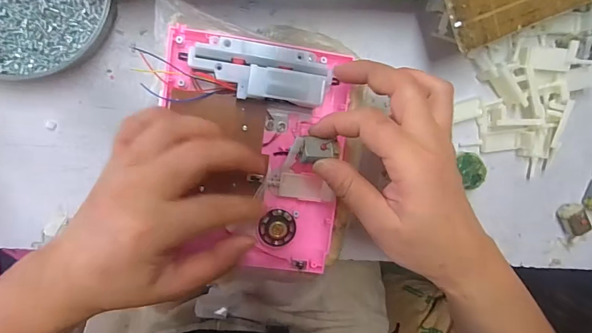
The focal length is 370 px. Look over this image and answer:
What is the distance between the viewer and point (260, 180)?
26.7cm

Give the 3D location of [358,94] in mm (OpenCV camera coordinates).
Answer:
(46, -53, 277)

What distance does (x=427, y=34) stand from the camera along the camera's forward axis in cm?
31.4

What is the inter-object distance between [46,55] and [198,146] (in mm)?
157

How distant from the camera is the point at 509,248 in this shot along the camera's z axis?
0.34 meters

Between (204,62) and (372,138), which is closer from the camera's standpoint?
(372,138)

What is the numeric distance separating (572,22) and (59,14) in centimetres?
41.4

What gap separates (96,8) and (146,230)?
0.18m

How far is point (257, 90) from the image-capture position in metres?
0.24

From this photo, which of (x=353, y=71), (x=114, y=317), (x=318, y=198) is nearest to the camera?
(x=353, y=71)

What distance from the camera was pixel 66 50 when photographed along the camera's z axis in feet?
0.90

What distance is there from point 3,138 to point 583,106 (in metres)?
0.49

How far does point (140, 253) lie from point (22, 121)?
17.6 cm

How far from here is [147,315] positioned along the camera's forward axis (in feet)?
1.25

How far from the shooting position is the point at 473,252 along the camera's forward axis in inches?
9.07

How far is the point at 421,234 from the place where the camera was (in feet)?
0.72

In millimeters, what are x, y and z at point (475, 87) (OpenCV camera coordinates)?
(154, -68, 324)

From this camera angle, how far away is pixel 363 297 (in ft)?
1.32

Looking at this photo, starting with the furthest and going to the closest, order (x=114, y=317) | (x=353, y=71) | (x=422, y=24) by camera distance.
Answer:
(x=114, y=317) > (x=422, y=24) > (x=353, y=71)

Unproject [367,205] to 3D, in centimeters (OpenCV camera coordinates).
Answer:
(4.4, 2.5, 23.1)

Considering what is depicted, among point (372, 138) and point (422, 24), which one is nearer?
point (372, 138)

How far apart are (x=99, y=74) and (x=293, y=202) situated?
0.18m

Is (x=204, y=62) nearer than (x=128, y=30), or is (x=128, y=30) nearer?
(x=204, y=62)
